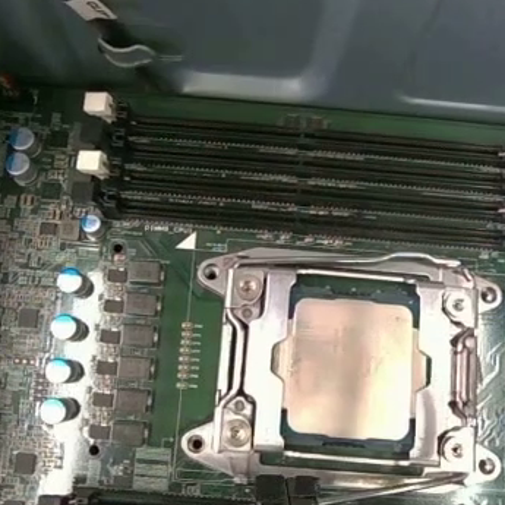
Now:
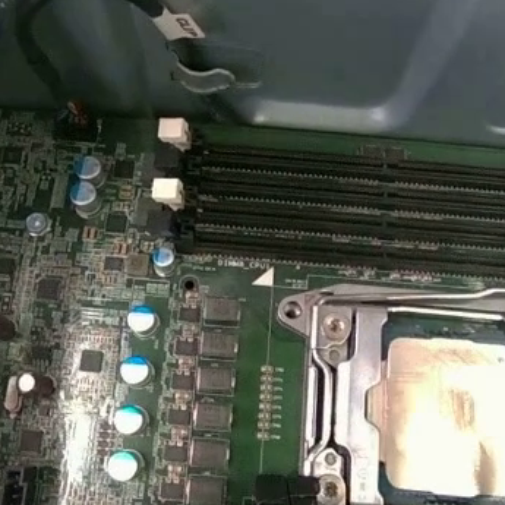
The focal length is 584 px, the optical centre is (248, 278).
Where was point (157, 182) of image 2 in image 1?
[81, 154]
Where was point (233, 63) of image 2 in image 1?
[153, 39]
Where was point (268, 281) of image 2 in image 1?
[191, 245]
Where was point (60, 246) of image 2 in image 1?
[0, 212]
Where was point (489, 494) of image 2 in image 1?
[380, 437]
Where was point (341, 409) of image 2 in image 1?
[251, 361]
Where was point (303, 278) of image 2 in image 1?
[223, 242]
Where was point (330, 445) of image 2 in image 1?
[239, 394]
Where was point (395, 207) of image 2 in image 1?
[312, 175]
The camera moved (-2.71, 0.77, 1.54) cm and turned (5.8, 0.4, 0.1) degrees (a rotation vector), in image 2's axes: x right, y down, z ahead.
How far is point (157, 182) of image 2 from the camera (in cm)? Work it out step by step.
In image 1: (81, 154)
Lens distortion: small
Corrected for the turn = (81, 154) rotated by (-5.8, -0.4, -0.1) degrees = (79, 215)
Disparity in x = 79 - 157 = -78 px
Pixels from centre = 79 - 248 = -169 px
Depth = (focal length * move right - pixels from centre * move ahead) / disparity = (584 * (-2.71) - (-169) * 1.54) / (-78) = (-1582.64 - (-260.26)) / (-78) = -1322.38 / (-78) = 17.0 cm
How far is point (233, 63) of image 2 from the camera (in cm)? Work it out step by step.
In image 1: (153, 39)
Lens distortion: small
Corrected for the turn = (153, 39) rotated by (-5.8, -0.4, -0.1) degrees = (152, 105)
Disparity in x = 152 - 233 = -81 px
Pixels from centre = 152 - 248 = -96 px
Depth = (focal length * move right - pixels from centre * move ahead) / disparity = (584 * (-2.71) - (-96) * 1.54) / (-81) = (-1582.64 - (-147.84)) / (-81) = -1434.8 / (-81) = 17.7 cm
